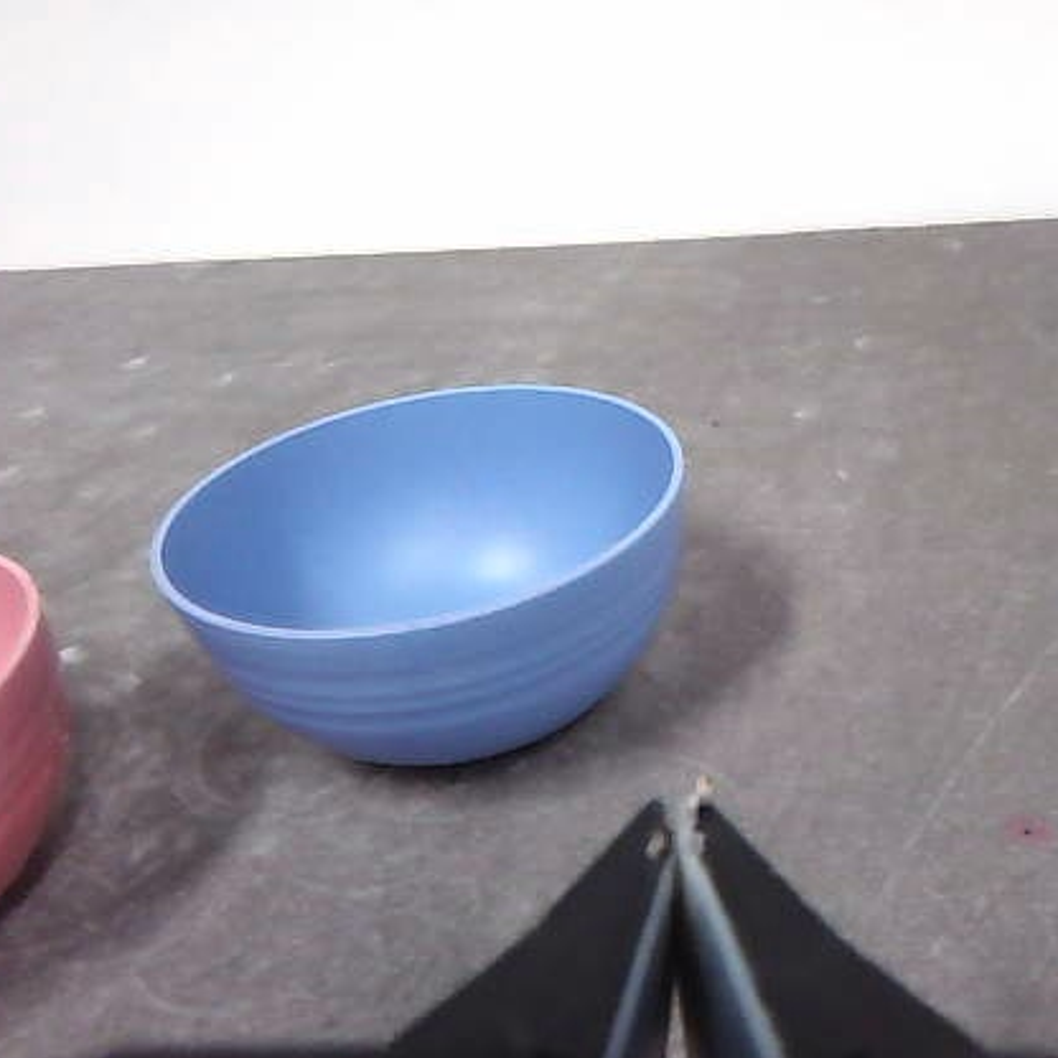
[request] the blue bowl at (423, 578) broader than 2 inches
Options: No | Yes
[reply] Yes
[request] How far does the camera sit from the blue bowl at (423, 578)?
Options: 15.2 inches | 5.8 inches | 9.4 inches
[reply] 15.2 inches
